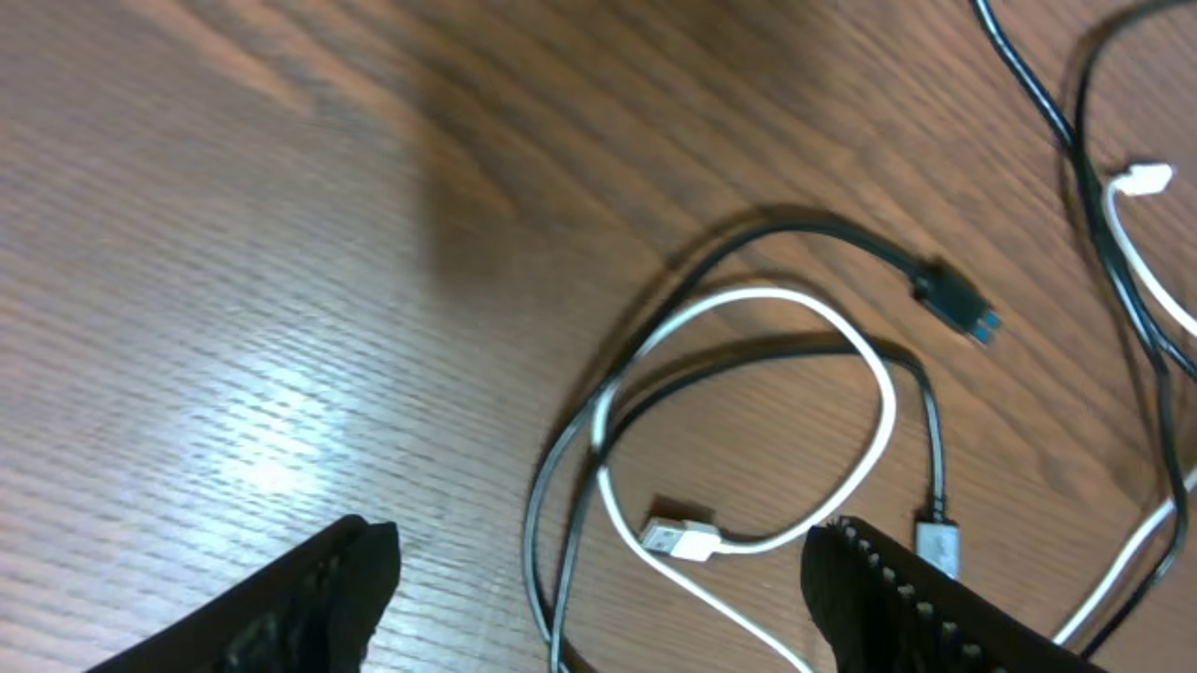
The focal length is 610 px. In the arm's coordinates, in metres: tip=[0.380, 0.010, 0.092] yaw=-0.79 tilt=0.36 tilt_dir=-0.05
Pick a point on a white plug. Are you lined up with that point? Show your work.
White plug: pixel (1145, 178)
Going straight down, the gripper lands at: (512, 377)
Offset right in the image ≈ 0.241 m
Offset up in the image ≈ 0.067 m
Image right, in the arm's axes = (cos(yaw), sin(yaw)) = (cos(-0.79), sin(-0.79)) = (0.704, -0.710)
Image up, in the arm's axes = (-sin(yaw), cos(yaw)) = (0.710, 0.704)
Move = offset right * image right + offset up * image up = 0.241 * (0.704, -0.710) + 0.067 * (0.710, 0.704) = (0.217, -0.124) m
Goal = tip + move = (0.380, 0.010) + (0.217, -0.124) = (0.597, -0.114) m
Length of the move = sqrt(0.217^2 + (-0.124)^2) = 0.250 m
Lined up (within 0.02 m)? 0.250 >= 0.02, so no
